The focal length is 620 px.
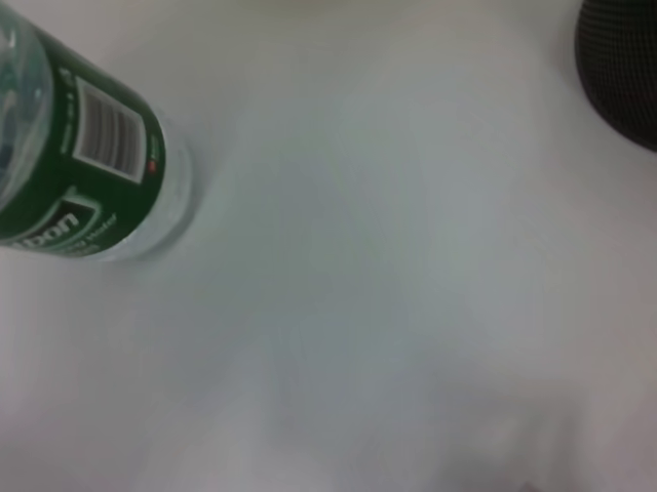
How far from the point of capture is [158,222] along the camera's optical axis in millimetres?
201

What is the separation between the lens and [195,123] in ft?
0.732

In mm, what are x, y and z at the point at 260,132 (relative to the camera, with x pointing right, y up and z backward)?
(-26, 40, -218)

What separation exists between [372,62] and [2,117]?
121 millimetres

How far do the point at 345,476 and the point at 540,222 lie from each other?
10.0cm

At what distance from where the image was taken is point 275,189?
0.214 m

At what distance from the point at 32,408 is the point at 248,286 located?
0.294 feet

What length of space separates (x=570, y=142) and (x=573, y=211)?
0.022 metres

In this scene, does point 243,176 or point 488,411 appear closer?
point 488,411

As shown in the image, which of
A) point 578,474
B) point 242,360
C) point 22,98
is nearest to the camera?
point 22,98

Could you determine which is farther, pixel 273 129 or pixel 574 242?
pixel 273 129

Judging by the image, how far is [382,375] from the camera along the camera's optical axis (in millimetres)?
197

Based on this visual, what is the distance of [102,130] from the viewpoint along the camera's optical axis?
0.161 metres

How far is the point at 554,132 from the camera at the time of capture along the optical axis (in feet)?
0.645

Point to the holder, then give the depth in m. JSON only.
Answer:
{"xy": [621, 72], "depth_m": 0.179}

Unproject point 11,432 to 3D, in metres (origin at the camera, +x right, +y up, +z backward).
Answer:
(-0.114, -0.065, -0.222)

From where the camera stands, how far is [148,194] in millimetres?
187

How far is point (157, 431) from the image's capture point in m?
0.210
